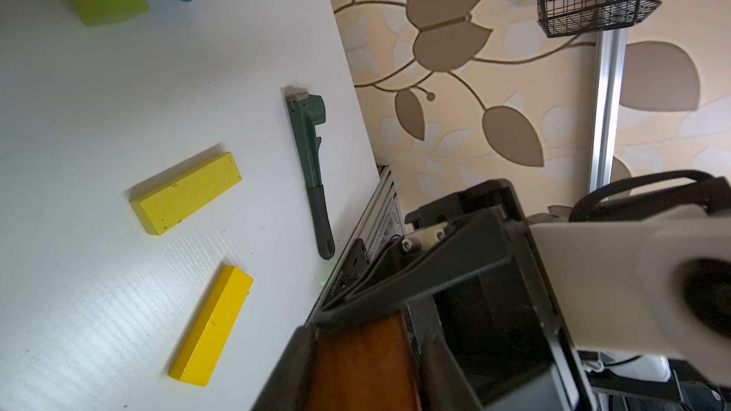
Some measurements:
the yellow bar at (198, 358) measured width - 3 centimetres.
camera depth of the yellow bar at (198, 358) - 24 centimetres.
